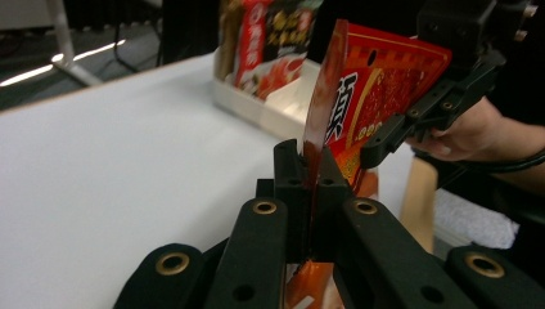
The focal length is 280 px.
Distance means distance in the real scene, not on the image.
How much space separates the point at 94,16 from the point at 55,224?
2.322 metres

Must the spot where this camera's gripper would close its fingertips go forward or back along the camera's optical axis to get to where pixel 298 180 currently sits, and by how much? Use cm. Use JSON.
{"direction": "back", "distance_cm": 2.9}

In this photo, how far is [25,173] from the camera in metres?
0.295

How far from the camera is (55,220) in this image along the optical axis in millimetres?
263

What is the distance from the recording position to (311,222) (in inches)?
3.16

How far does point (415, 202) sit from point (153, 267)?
462 millimetres

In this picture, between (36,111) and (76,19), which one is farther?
(76,19)

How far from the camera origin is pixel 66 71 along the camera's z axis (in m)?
1.556

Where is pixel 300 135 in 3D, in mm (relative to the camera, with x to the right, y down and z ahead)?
(44, -28, 430)

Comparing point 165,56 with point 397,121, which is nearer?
point 397,121

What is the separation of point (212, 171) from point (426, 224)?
12.45 inches

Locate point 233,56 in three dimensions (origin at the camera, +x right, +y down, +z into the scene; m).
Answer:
(-0.061, -0.157, 0.445)

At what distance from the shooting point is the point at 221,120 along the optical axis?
1.516 feet

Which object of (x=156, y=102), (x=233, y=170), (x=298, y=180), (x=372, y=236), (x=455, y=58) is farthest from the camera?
(x=156, y=102)

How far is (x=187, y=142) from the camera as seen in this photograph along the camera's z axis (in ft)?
1.308

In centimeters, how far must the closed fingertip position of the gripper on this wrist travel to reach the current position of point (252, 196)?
24.3

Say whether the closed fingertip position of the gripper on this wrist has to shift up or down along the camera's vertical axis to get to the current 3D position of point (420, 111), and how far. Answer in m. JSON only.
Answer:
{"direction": "up", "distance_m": 0.037}

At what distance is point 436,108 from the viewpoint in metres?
0.200

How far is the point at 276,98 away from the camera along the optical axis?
46.4cm

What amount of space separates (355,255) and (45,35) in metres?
2.462

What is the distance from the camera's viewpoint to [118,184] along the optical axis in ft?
1.025

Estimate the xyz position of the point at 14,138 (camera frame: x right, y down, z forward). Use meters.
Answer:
(-0.305, -0.019, 0.328)

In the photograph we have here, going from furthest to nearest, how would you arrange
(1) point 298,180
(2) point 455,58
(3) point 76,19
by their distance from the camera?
1. (3) point 76,19
2. (2) point 455,58
3. (1) point 298,180

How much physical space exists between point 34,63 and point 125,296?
207.6 centimetres

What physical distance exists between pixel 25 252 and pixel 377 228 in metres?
0.297

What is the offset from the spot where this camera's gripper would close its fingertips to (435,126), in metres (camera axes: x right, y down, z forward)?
(0.109, -0.027, 0.090)

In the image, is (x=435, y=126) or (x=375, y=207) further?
(x=435, y=126)
